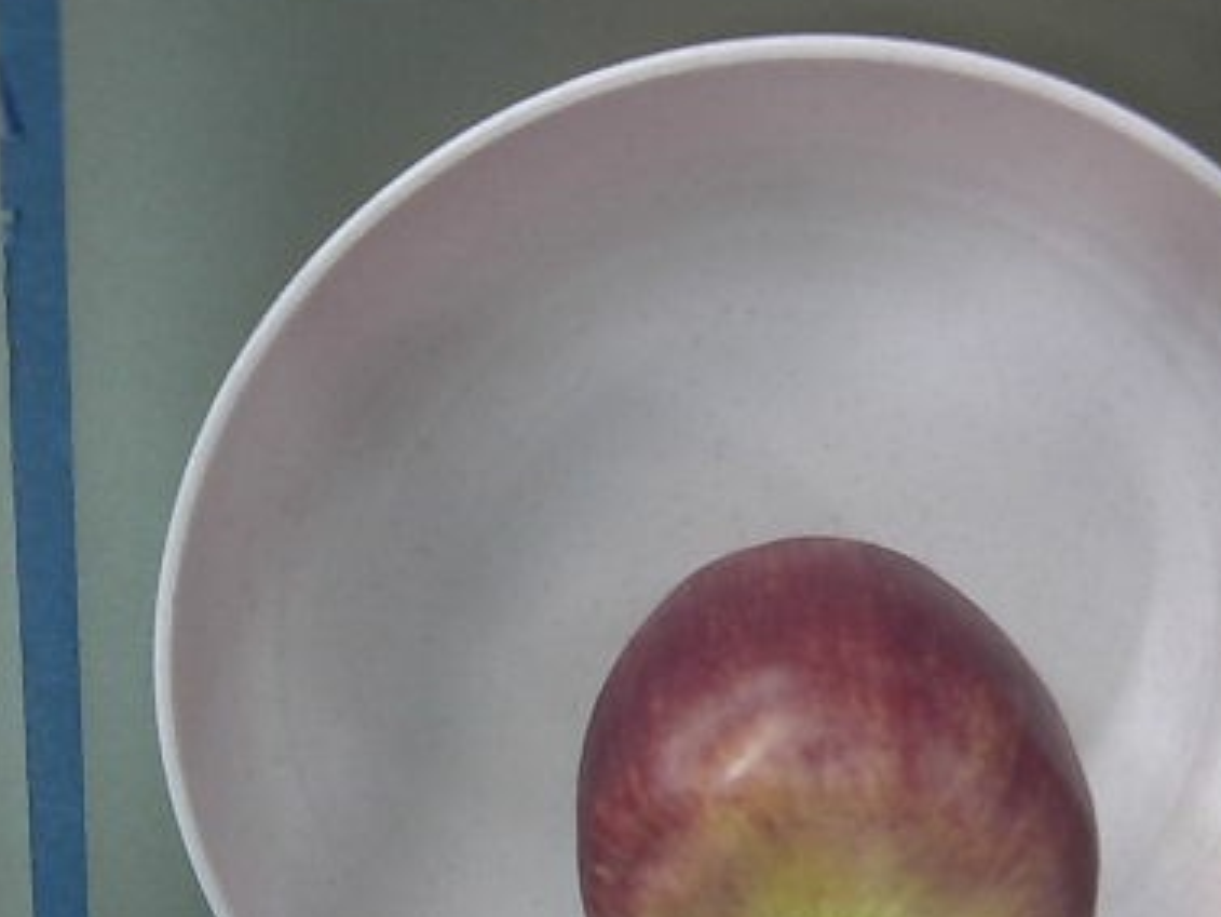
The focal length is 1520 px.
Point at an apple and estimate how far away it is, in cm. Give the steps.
Pixel: (837, 866)
Edges: (581, 827), (1093, 827)
Span in pixels = 1093 - 581 = 512 px
True span ~ 6.5 cm
Depth = focal length * true span / span in pixels = 1520 * 6.5 / 512 = 19.3 cm
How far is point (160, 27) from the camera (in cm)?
22.6
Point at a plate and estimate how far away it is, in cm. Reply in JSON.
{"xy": [743, 335], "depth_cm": 23.4}
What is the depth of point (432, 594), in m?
0.246
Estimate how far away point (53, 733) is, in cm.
26.1
